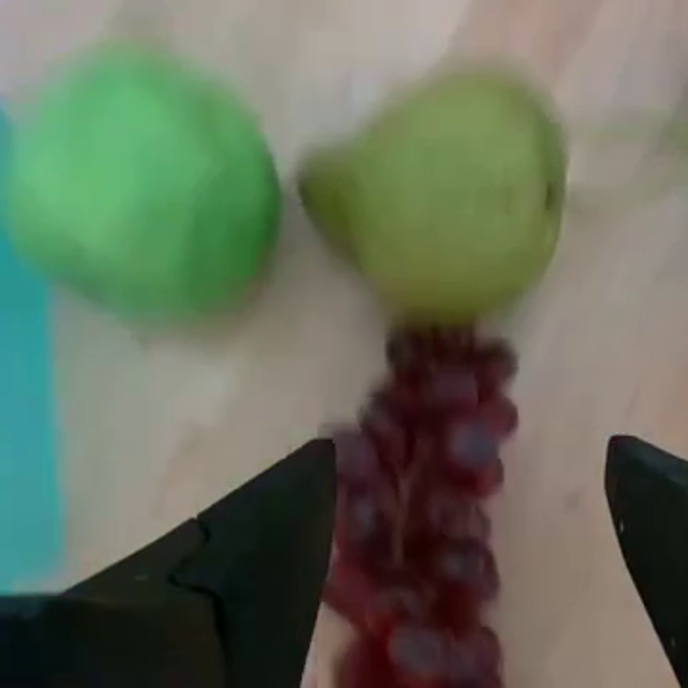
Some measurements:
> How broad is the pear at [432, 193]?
0.072 m
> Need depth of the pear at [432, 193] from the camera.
0.159 m
